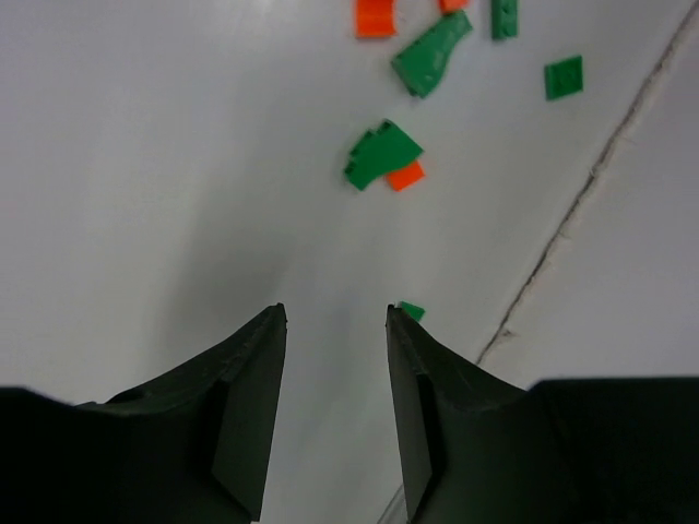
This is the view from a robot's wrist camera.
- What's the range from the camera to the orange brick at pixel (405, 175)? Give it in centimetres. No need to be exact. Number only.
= 20
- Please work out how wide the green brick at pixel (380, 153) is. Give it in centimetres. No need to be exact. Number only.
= 2
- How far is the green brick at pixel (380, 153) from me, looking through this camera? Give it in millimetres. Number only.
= 187
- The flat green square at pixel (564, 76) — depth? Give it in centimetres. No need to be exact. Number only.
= 20
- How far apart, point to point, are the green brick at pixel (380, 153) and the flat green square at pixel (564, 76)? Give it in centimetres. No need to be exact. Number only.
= 9
